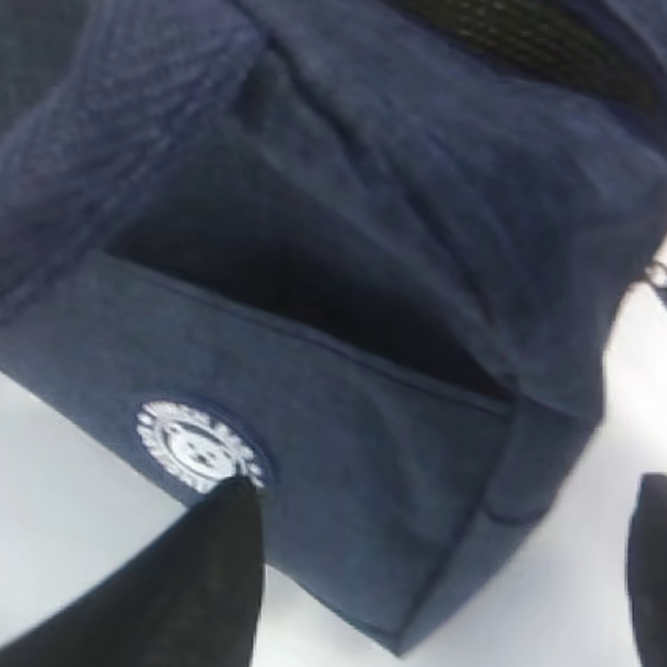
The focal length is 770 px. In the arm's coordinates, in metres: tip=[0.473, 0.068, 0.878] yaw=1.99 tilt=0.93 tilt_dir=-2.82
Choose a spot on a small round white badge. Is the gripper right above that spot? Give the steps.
Small round white badge: at (200, 442)
Going straight down, the gripper lands at: (383, 656)
Error right in the image ≈ -0.050 m
Error up in the image ≈ 0.037 m
Image right, in the arm's axes = (cos(yaw), sin(yaw)) = (cos(1.99), sin(1.99)) = (-0.407, 0.913)
Image up, in the arm's axes = (-sin(yaw), cos(yaw)) = (-0.913, -0.407)
Move = error right × image right + error up × image up = -0.050 × (-0.407, 0.913) + 0.037 × (-0.913, -0.407) = (-0.013, -0.061) m
New position = tip + move = (0.473, 0.068) + (-0.013, -0.061) = (0.460, 0.007) m
Length of the move = √((-0.013)² + (-0.061)²) = 0.062 m
Lined up (within 0.02 m)? 0.062 ≥ 0.02, so no
